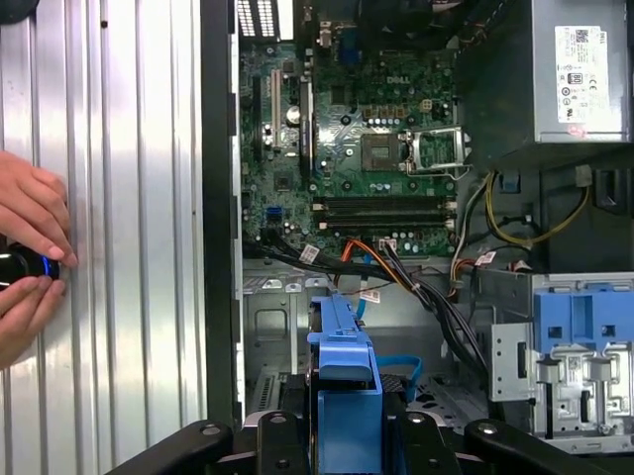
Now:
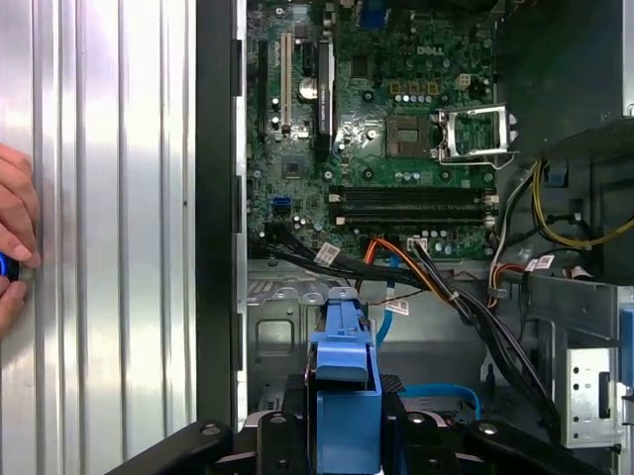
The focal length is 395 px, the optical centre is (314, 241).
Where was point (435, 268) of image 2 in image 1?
[401, 264]
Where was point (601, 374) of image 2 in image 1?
[519, 344]
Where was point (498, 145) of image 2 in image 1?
[456, 160]
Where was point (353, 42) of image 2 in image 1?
[332, 74]
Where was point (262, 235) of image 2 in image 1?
[258, 238]
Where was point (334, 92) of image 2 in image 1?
[313, 122]
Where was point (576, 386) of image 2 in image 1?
[499, 353]
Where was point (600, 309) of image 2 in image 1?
[522, 293]
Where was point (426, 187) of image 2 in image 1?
[396, 196]
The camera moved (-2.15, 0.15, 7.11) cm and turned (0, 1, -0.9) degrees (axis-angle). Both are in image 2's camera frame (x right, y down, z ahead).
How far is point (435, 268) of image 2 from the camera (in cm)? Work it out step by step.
Match in image 1: (401, 264)
Lens distortion: small
Without the rotation = (401, 264) rotated by (0, -1, 0.9) degrees = (393, 265)
Shift in x = 393 - 435 = -42 px
Pixels from centre = 393 - 314 = 79 px
Depth = (focal length · move right - pixels from centre · move ahead) / shift = (395 · (-2.15) - 79 · 7.11) / (-42) = (-849.25 - 561.69) / (-42) = -1410.94 / (-42) = 33.6 cm
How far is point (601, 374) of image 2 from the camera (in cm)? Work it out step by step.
Match in image 1: (519, 344)
Lens distortion: small
Without the rotation = (519, 344) rotated by (0, -1, 0.9) degrees = (509, 346)
Shift in x = 509 - 601 = -92 px
Pixels from centre = 509 - 314 = 195 px
Depth = (focal length · move right - pixels from centre · move ahead) / shift = (395 · (-2.15) - 195 · 7.11) / (-92) = (-849.25 - 1386.45) / (-92) = -2235.7 / (-92) = 24.3 cm
